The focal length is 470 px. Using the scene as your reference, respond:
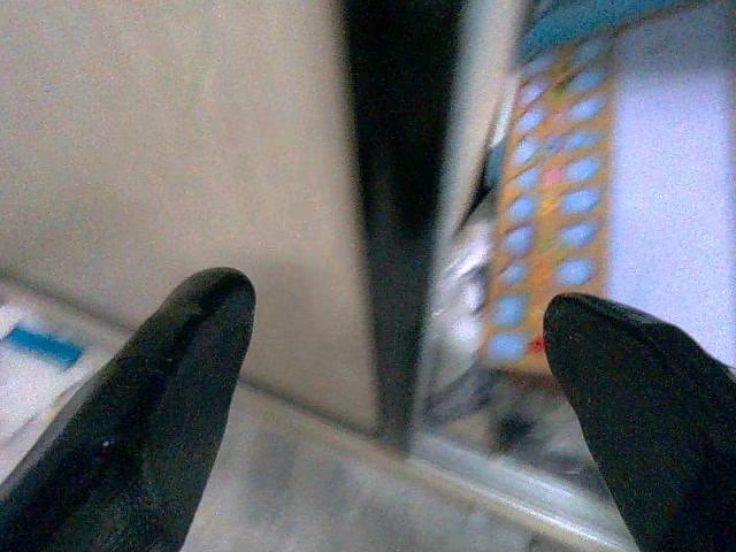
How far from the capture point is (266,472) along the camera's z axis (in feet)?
2.113

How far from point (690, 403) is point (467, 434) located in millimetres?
571

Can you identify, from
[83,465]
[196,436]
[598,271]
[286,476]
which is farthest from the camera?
[286,476]

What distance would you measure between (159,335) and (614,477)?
7.8 cm

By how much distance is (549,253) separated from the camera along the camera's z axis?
0.427 m

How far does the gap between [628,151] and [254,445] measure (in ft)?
1.893

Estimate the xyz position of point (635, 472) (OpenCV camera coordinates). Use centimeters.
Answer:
(4.2, 3.1, 7.3)

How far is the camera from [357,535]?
616 mm

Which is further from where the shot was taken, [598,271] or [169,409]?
[598,271]

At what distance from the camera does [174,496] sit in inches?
2.66

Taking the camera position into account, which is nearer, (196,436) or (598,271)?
(196,436)

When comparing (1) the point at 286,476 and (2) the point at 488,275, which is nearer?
(2) the point at 488,275

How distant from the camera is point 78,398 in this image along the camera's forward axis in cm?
6.2

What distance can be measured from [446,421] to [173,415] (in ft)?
1.882

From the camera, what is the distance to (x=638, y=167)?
0.410m

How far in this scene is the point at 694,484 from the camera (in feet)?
0.202

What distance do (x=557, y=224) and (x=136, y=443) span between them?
0.430 m

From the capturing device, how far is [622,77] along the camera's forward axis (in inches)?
17.59

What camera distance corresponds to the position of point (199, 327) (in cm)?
7.4

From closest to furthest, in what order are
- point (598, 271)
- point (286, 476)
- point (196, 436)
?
1. point (196, 436)
2. point (598, 271)
3. point (286, 476)

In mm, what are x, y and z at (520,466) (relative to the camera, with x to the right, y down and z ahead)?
(187, 236, 583)

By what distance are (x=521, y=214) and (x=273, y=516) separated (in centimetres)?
49.9

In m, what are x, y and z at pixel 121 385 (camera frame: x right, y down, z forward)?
(-0.033, 0.014, 0.062)
